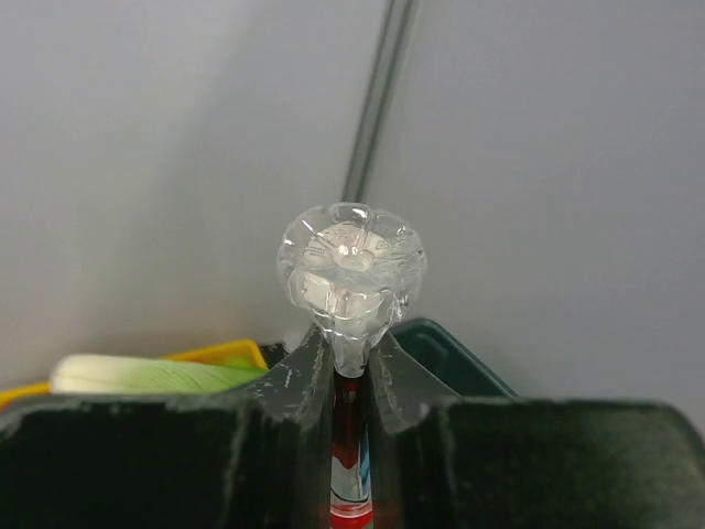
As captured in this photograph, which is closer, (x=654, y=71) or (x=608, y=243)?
(x=654, y=71)

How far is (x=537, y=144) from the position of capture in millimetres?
406

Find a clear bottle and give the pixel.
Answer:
(353,270)

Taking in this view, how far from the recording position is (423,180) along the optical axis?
550 mm

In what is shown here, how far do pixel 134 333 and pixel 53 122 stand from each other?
34.2cm

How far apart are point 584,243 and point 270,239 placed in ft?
1.471

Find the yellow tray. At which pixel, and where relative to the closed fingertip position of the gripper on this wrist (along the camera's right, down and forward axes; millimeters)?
[226, 351], offset (-219, 119, 578)

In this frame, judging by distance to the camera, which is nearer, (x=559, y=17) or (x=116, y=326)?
(x=559, y=17)

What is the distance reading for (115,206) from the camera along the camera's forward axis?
53.0 centimetres

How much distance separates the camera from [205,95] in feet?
1.636

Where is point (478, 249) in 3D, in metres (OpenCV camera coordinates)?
(0.136, -0.022, 0.482)

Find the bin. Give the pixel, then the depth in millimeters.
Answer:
(441, 341), 450 millimeters

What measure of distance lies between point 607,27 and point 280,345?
0.691 metres

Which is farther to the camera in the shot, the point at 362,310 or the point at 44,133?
the point at 44,133

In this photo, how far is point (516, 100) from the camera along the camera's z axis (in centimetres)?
42.1

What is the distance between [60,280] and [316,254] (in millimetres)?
568

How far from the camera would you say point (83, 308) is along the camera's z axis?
602 mm

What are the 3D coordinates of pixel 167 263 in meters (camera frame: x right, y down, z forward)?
(-0.271, -0.008, 0.617)

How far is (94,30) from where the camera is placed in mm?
416

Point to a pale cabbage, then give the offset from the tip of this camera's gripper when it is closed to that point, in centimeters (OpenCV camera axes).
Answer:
(133, 376), offset (-28.9, 12.0, 41.0)

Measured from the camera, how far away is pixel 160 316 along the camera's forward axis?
0.674 meters
